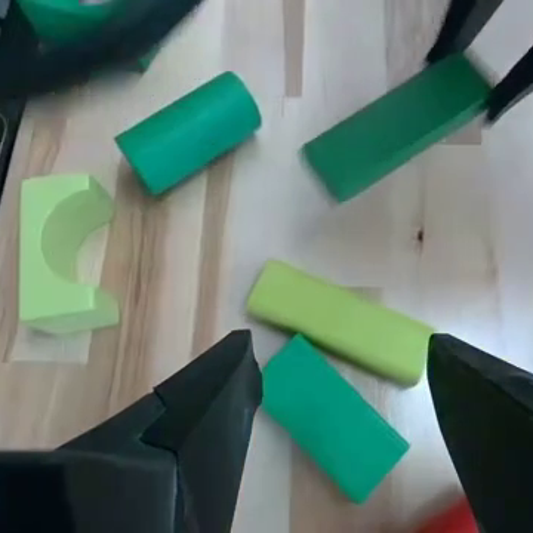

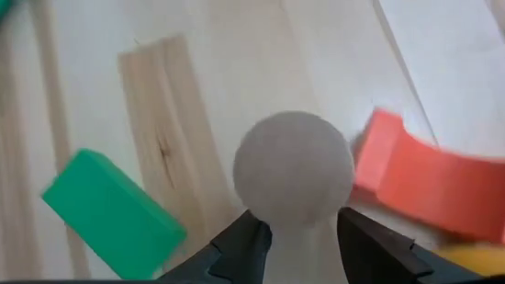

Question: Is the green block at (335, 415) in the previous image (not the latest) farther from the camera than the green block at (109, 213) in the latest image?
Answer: Yes

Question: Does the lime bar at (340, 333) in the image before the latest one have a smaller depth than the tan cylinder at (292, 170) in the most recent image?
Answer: No

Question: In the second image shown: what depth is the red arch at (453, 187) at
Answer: Roughly 110 mm

